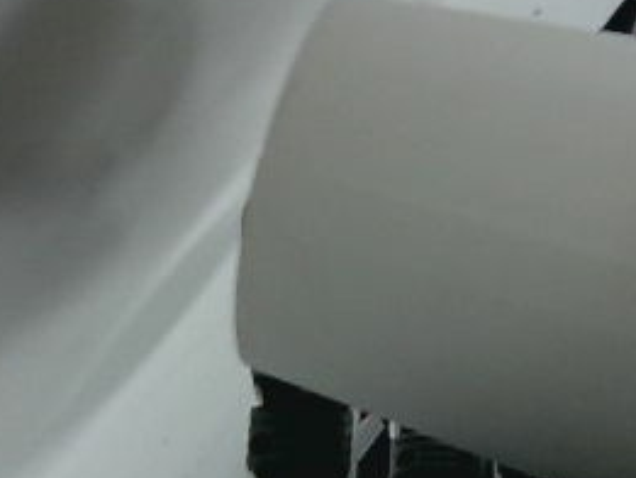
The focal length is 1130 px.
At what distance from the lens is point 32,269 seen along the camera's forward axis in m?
0.213

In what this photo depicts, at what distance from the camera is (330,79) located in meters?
0.134

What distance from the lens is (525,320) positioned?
0.120m

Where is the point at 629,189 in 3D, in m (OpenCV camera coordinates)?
(0.033, -0.005, 0.117)

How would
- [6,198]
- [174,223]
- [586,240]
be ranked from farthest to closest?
[174,223]
[6,198]
[586,240]

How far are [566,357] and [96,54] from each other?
99 millimetres

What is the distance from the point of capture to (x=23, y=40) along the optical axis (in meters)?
0.165

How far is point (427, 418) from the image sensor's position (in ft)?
0.435

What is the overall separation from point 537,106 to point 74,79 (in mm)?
86

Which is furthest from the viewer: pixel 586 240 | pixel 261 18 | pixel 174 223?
pixel 174 223

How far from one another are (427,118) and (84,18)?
0.229 feet

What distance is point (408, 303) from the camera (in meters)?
0.127

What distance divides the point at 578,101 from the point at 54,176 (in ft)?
0.341

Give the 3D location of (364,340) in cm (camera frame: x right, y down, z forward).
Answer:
(0.5, 1.2, 13.2)

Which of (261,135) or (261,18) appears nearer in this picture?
(261,18)

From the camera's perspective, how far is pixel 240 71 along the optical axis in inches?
9.42

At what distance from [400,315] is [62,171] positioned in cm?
9.1

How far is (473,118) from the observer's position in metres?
0.126

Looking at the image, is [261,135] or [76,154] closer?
[76,154]

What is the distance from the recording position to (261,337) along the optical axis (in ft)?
0.461

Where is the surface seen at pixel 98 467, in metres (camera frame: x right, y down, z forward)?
(-0.061, 0.064, 0.323)
